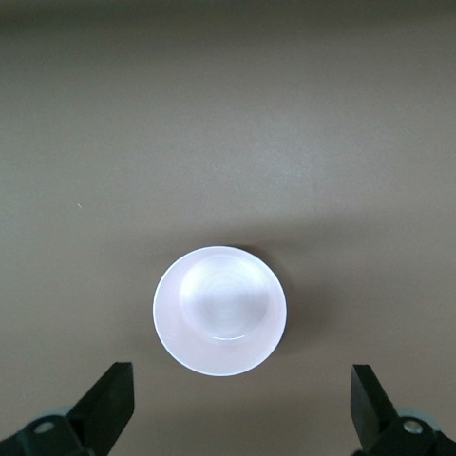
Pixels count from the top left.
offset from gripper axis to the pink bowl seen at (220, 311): left 1.4 inches and down 1.4 inches
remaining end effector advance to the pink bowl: 8.1 inches
